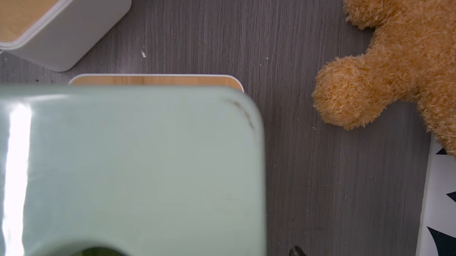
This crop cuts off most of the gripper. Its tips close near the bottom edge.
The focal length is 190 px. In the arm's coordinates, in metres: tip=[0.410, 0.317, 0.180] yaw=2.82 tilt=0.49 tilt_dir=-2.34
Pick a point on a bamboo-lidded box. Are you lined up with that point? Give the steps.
Bamboo-lidded box: at (47, 17)
Where the gripper would land: (215, 183)
Gap right in the image ≈ -0.144 m
Gap up in the image ≈ 0.150 m
Image right, in the arm's axes = (cos(yaw), sin(yaw)) = (cos(2.82), sin(2.82)) = (-0.949, 0.316)
Image up, in the arm's axes = (-sin(yaw), cos(yaw)) = (-0.316, -0.949)
Move = gap right × image right + gap up × image up = -0.144 × (-0.949, 0.316) + 0.150 × (-0.316, -0.949) = (0.089, -0.188) m
Target = tip + move = (0.410, 0.317) + (0.089, -0.188) = (0.499, 0.129) m
Distance to move = √(0.089² + (-0.188)²) = 0.208 m
Lined up (within 0.02 m)? 0.208 ≥ 0.02, so no
